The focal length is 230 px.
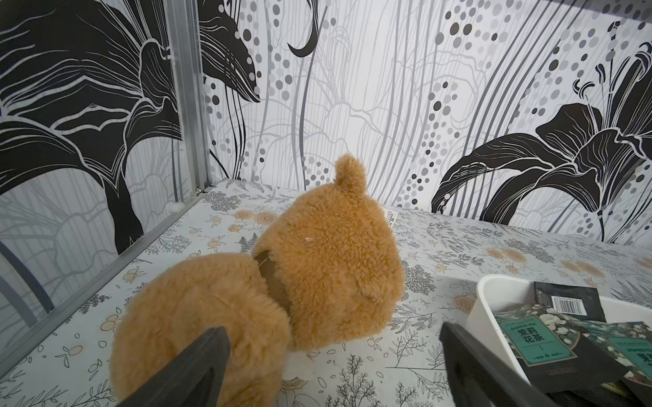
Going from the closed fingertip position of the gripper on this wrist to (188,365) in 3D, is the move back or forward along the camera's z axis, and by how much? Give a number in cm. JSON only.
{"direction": "back", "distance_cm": 2.2}

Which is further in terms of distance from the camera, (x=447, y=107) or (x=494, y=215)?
(x=494, y=215)

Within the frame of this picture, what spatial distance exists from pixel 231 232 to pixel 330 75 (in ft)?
1.05

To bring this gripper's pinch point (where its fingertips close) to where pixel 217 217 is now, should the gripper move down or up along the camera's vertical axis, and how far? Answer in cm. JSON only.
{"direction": "up", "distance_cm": 3.0}

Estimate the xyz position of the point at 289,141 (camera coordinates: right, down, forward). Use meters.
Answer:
(-0.086, -0.125, 0.488)

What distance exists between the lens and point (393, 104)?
450mm

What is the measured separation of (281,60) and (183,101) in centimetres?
19.7

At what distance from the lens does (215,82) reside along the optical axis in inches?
17.64

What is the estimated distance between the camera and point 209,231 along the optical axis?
35.4 cm

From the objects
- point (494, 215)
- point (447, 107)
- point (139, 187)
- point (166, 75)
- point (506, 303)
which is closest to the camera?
point (506, 303)

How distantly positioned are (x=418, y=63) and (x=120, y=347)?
513 millimetres

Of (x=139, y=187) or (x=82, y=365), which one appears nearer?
(x=82, y=365)

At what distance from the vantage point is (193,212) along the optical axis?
0.39 metres

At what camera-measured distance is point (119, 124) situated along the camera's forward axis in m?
0.32

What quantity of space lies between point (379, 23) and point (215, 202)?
41.3 centimetres

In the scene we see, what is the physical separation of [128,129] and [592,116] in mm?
806

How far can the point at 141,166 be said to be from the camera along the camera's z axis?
0.36m

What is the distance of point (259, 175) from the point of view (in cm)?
52.1

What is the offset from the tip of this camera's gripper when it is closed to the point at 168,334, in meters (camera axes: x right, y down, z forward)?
(-0.088, 0.015, 0.029)

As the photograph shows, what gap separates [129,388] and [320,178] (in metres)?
0.43

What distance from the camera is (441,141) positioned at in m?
0.47

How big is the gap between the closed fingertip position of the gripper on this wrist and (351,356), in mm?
167

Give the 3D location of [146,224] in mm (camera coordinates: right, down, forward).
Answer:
(-299, 30, 375)

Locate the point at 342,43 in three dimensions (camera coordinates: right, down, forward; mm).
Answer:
(23, -270, 411)

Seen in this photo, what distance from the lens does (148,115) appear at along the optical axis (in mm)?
363

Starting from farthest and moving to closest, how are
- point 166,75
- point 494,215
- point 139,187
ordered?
1. point 494,215
2. point 166,75
3. point 139,187
